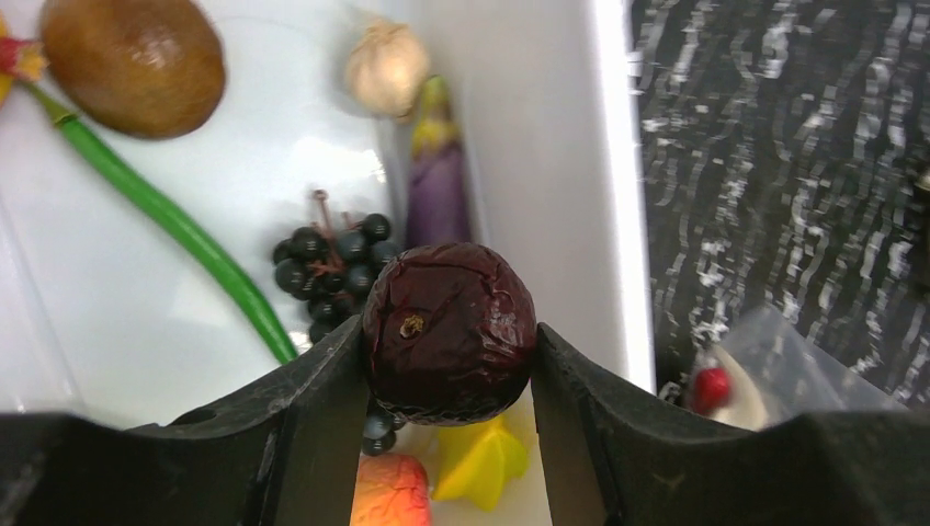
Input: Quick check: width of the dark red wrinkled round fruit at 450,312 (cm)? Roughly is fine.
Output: Around 4 cm across.
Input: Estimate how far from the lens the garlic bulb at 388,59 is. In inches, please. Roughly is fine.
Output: 10 in or so.
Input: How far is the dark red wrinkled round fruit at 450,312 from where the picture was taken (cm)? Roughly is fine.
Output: Roughly 12 cm.
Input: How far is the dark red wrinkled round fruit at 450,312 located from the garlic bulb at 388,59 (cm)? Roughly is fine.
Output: Approximately 17 cm.
